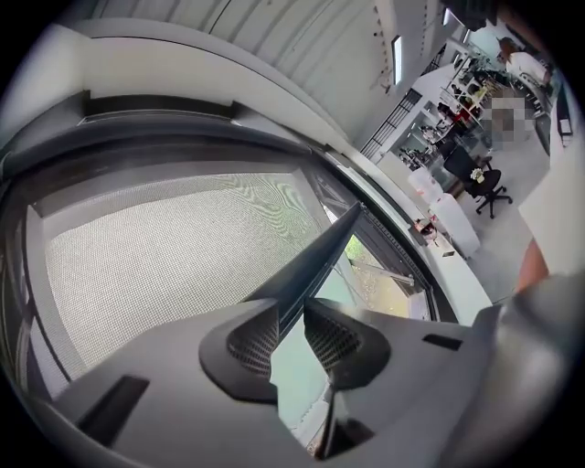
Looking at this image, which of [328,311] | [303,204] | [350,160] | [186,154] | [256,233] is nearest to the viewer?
[328,311]

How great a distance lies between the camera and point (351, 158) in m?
2.677

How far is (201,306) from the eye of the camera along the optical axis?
0.211 m

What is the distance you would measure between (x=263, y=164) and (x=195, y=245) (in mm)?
307

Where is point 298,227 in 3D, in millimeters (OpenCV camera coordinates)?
(28, -20, 487)

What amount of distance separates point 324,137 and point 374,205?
1931 millimetres

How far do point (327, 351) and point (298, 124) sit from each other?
1.784m

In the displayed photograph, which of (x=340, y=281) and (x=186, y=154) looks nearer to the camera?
(x=186, y=154)

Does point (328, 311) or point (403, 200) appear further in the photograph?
point (403, 200)

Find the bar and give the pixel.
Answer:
[320, 252]

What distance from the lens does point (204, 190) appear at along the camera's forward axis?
0.287 metres

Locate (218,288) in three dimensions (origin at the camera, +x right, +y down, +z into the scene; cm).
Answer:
(-14.2, 11.1, 24.6)

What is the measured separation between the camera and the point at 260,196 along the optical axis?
40.9cm

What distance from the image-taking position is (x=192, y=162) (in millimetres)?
230

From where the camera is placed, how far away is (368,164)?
2.509 metres

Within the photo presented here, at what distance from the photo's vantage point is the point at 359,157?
2.576m

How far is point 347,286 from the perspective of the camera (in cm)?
59.6

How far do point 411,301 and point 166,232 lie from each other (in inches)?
33.90
